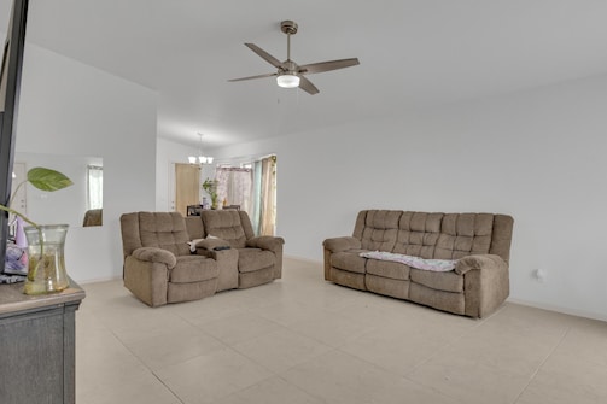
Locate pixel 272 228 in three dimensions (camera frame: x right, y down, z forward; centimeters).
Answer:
(-69, 59, 752)

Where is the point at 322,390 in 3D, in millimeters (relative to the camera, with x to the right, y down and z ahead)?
(118, 1141, 2065)

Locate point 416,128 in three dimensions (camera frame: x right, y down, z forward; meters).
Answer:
(1.59, -1.03, 4.72)

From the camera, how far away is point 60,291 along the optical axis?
89cm

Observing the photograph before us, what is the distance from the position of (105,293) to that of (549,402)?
4281mm

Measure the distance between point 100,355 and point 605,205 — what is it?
182 inches

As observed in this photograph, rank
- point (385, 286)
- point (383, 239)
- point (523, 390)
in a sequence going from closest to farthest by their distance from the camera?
1. point (523, 390)
2. point (385, 286)
3. point (383, 239)

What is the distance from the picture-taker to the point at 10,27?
3.39ft

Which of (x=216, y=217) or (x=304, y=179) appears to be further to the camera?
(x=304, y=179)

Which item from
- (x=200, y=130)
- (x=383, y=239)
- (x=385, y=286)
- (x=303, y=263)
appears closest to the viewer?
(x=385, y=286)

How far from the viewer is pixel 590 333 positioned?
2.98 metres

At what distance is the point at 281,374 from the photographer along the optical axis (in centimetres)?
223

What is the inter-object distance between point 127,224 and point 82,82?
2.06 metres

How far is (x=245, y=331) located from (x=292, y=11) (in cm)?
274

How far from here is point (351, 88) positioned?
4.28 meters

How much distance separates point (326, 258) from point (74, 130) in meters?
3.67

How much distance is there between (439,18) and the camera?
2.70m

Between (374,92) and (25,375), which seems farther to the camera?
(374,92)

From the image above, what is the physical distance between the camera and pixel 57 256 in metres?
0.92

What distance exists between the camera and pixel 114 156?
4705mm

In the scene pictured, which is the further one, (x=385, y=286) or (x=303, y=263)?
(x=303, y=263)

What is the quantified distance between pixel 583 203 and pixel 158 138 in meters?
8.26

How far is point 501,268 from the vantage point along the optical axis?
11.6ft
